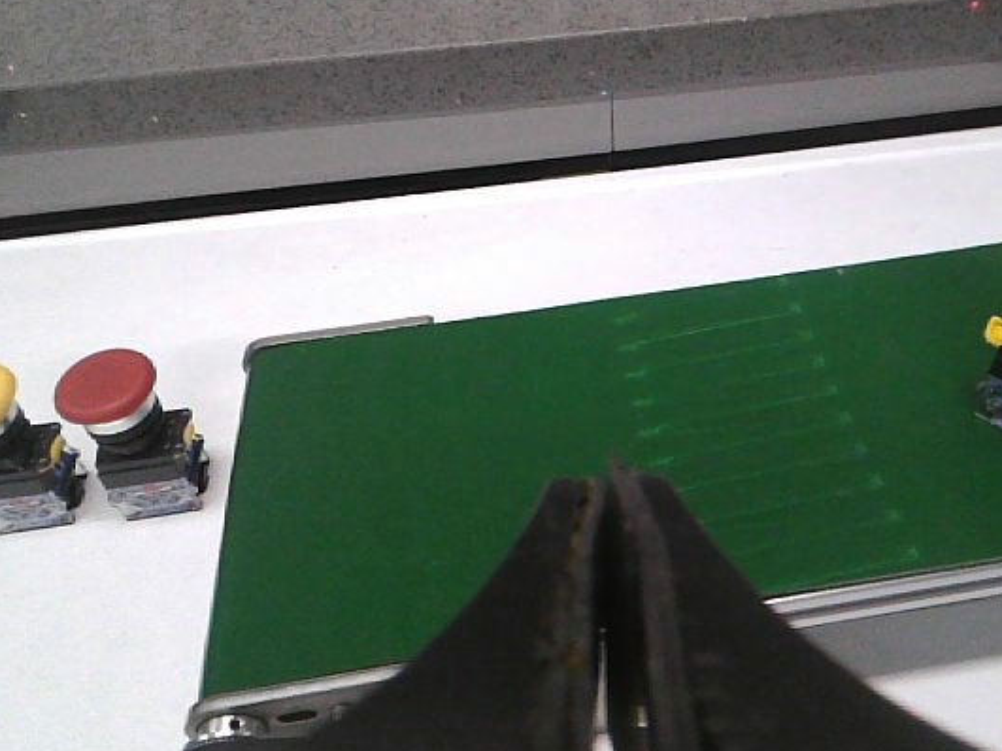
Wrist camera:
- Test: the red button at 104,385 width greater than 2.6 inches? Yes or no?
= no
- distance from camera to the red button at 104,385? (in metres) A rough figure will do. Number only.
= 0.37
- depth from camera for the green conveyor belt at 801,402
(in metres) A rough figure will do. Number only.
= 0.36
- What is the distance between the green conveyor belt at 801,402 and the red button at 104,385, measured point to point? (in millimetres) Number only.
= 275
